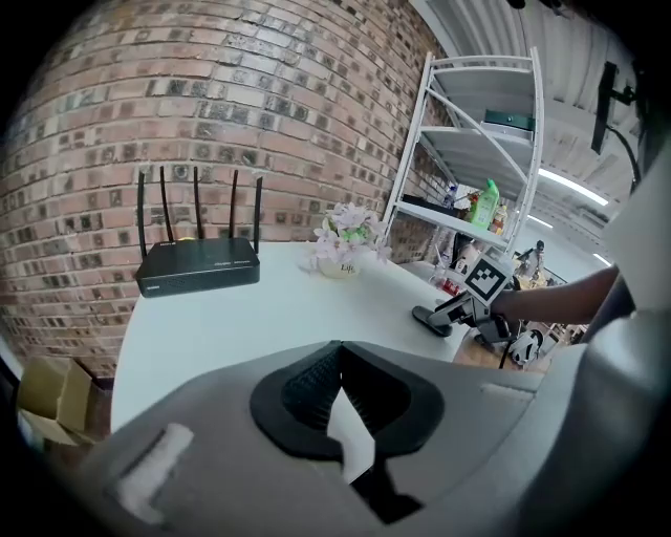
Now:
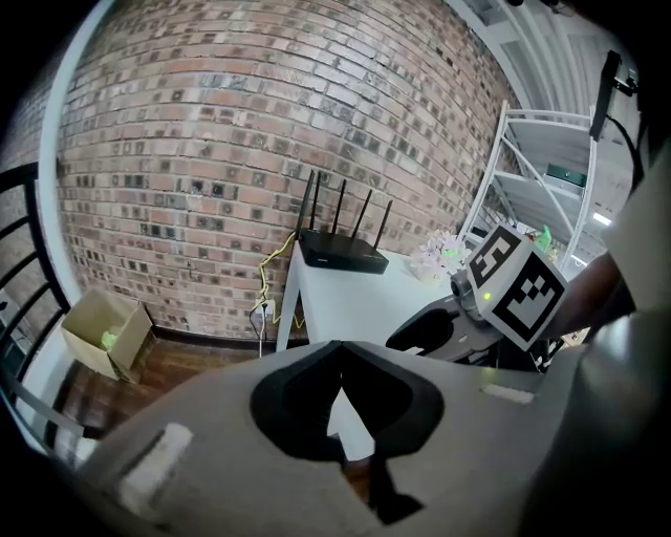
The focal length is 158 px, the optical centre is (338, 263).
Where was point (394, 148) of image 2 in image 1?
[271, 112]
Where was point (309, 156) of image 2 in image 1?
[160, 152]
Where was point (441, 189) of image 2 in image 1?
[352, 154]
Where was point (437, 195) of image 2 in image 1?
[348, 162]
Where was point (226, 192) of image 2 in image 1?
[93, 222]
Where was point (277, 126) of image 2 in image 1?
[123, 131]
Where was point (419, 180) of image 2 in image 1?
[317, 147]
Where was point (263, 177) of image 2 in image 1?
[119, 194]
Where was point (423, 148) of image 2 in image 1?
[314, 106]
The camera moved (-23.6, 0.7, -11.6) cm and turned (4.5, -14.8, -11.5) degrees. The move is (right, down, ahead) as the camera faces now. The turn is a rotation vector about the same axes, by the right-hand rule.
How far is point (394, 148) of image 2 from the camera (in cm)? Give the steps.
In image 1: (271, 112)
Lens distortion: too large to triangulate
Estimated depth ≈ 52.8 cm
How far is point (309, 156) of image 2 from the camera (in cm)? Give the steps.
In image 1: (160, 152)
Lens distortion: too large to triangulate
Estimated depth ≈ 47.1 cm
